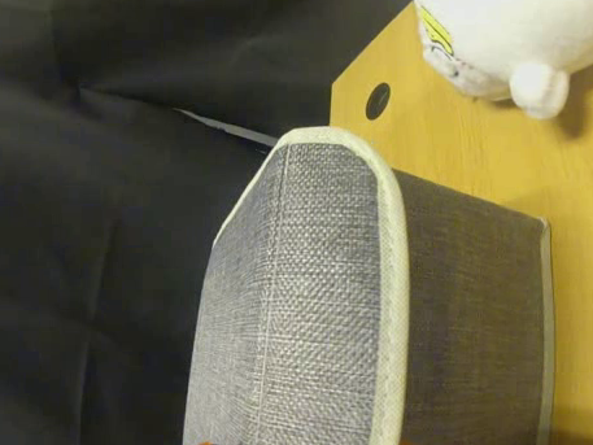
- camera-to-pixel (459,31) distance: 23.6 cm
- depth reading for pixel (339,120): 67.9 cm
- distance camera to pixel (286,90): 85.7 cm
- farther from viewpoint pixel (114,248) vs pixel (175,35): pixel (114,248)
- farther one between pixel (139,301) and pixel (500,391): pixel (139,301)
